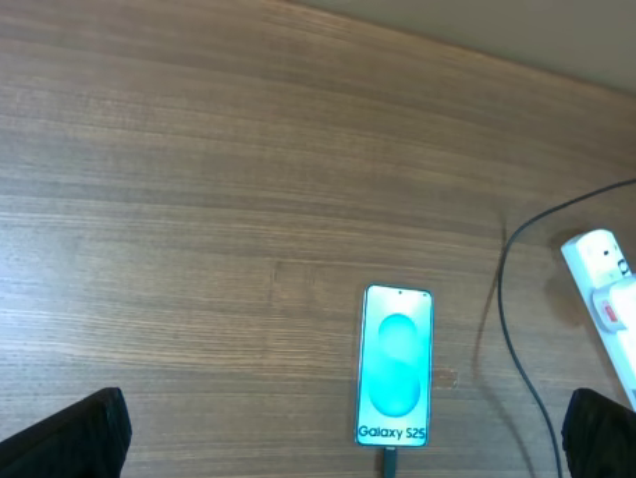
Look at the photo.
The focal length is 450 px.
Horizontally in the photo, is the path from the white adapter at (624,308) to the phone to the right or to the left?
left
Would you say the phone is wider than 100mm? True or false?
false
